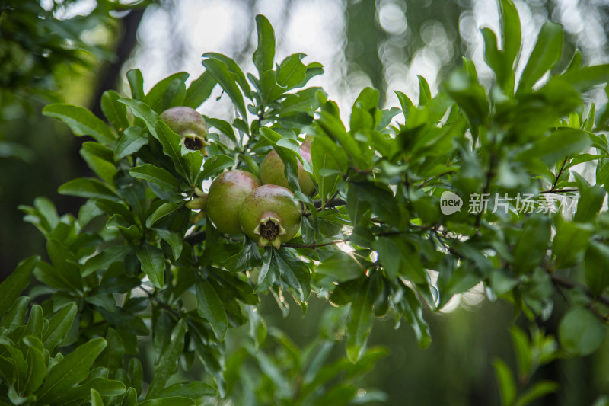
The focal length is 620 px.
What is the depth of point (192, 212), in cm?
52.4
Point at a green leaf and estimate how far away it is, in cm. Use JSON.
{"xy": [359, 325], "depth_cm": 46.0}
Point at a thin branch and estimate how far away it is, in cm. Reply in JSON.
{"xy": [314, 244], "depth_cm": 47.3}
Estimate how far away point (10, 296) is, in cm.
50.8
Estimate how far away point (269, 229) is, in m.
0.465
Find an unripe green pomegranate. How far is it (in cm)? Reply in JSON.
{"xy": [229, 199], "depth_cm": 48.2}
